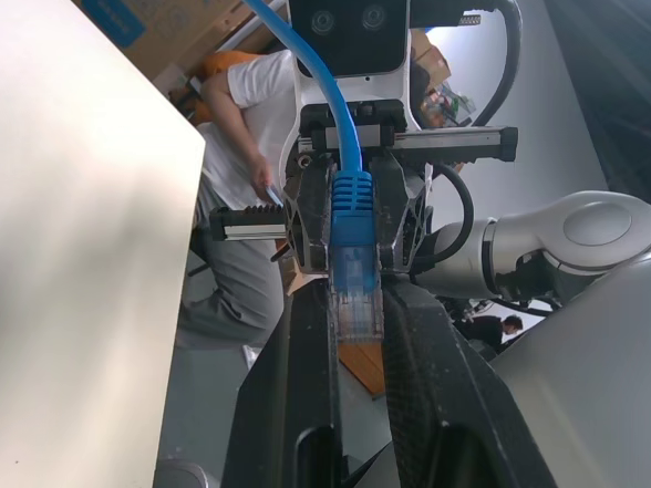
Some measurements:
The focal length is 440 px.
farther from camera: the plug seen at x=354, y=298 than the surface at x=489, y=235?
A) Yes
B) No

B

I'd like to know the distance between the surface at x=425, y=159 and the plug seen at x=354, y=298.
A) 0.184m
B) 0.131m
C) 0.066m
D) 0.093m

D

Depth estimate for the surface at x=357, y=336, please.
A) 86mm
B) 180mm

A

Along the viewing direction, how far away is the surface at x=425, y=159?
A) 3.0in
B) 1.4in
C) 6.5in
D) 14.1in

C

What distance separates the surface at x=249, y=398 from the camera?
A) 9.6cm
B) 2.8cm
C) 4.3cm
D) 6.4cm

D

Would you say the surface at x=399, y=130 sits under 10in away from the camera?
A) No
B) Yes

B

